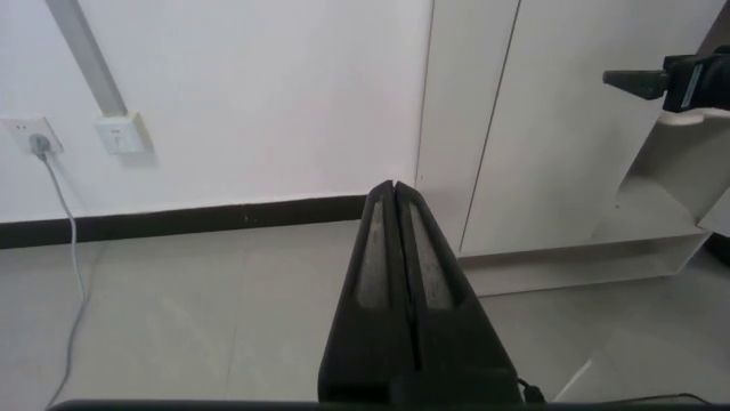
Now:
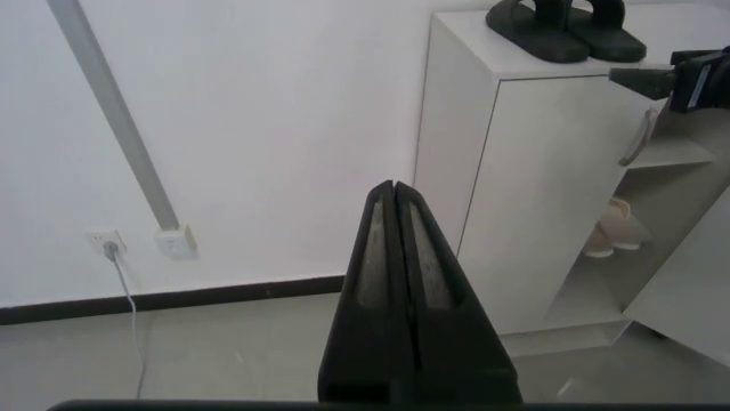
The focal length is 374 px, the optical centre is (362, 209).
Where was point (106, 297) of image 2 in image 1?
[42, 219]
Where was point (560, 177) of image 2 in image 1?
out of view
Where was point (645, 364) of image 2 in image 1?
[723, 299]
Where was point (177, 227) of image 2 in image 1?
[124, 113]
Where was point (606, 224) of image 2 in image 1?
hidden
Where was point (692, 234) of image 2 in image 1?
out of view
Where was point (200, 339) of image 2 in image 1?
[159, 272]
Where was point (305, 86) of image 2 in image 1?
out of view
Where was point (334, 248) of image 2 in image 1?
[327, 155]
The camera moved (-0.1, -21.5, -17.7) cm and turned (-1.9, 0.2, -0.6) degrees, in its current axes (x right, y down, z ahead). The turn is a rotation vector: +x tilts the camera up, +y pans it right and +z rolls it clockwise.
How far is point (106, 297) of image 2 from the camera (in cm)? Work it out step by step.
Same point in image 1: (42, 219)
Lens distortion: small
With the camera's turn undone = (42, 219) rotated by (1.9, -0.2, 0.6) degrees = (40, 203)
Shift in y = 203 − 297 = -94 px
Pixels from centre = 203 − 209 = -6 px
Depth = (focal length × move down − pixels from centre × move ahead) / shift = (374 × (-21.5) − (-6) × (-17.7)) / (-94) = (-8041 − 106.2) / (-94) = -8147.2 / (-94) = 86.7 cm
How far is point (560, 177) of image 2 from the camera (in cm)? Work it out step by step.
Same point in image 1: out of view, so can't triangulate
Depth ≈ 48.6 cm
